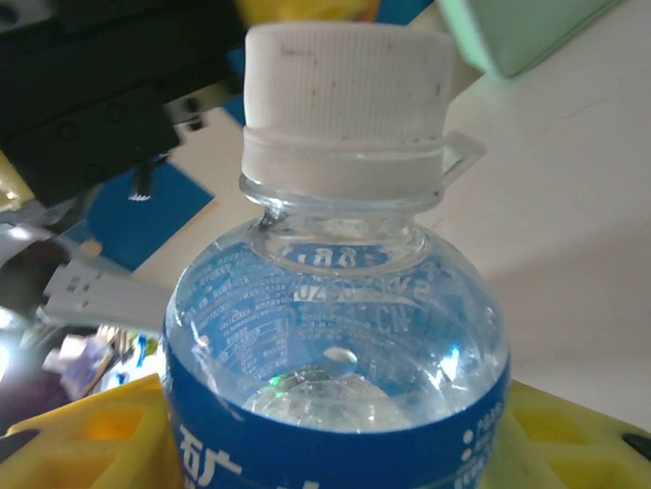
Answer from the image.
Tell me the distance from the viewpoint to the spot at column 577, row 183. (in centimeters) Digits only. 45.9
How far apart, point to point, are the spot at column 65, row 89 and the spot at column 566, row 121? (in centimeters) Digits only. 56.3
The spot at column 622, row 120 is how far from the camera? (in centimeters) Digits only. 46.6
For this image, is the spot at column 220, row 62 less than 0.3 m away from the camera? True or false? true
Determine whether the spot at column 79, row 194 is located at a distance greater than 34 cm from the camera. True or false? false
